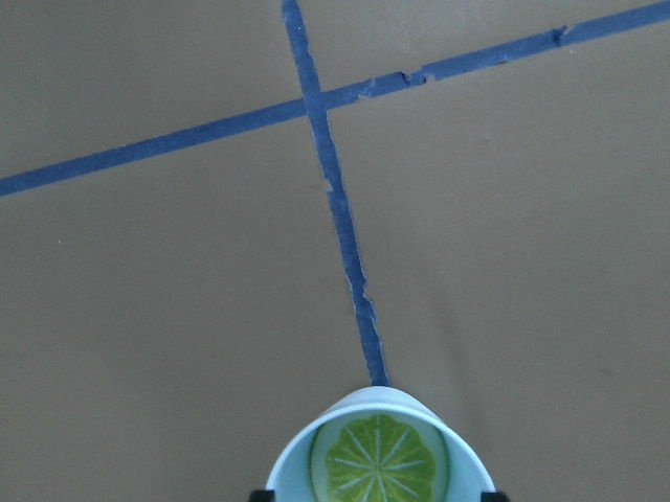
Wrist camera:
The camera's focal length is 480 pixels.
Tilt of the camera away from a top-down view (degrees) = 7 degrees
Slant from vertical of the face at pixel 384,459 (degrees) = 86 degrees
